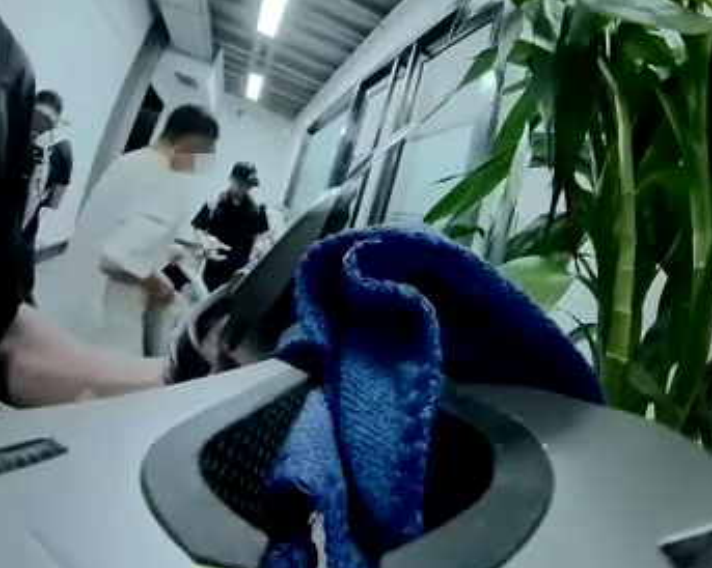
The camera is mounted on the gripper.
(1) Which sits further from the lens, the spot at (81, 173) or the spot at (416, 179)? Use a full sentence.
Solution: Of the spot at (416, 179) and the spot at (81, 173), the one sitting further away is the spot at (81, 173).
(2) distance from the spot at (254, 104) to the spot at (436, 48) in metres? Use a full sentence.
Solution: The spot at (254, 104) and the spot at (436, 48) are 4.35 m apart.
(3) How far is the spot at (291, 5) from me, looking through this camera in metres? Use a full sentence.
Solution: The picture puts the spot at (291, 5) at a depth of 2.42 m.
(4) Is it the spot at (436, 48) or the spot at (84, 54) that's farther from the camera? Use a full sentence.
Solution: Of the spot at (436, 48) and the spot at (84, 54), the camera is farther from the spot at (84, 54).
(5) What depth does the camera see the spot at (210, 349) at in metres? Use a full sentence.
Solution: In camera coordinates, the spot at (210, 349) has a depth of 0.17 m.
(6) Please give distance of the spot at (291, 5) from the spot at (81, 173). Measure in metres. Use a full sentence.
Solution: The vector from the spot at (291, 5) to the spot at (81, 173) has a length of 3.22 m.
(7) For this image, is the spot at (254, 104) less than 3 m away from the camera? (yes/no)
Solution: no
